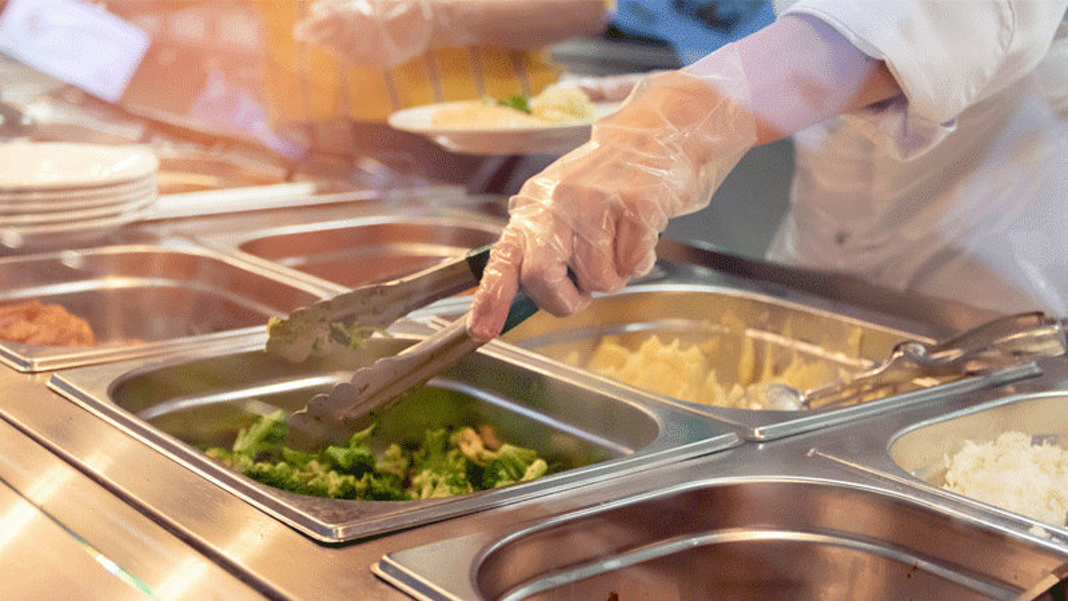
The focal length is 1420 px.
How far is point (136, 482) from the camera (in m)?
0.726
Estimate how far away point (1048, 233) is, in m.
1.113
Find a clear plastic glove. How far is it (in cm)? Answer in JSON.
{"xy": [618, 192], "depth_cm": 82.9}
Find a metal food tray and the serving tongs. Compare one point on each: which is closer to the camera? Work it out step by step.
Metal food tray: at (482, 386), depth ≈ 95.0 cm
Serving tongs: at (385, 369), depth ≈ 80.7 cm
Compare the depths: 80.7 < 95.0
Answer: serving tongs
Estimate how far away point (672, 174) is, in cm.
84.5
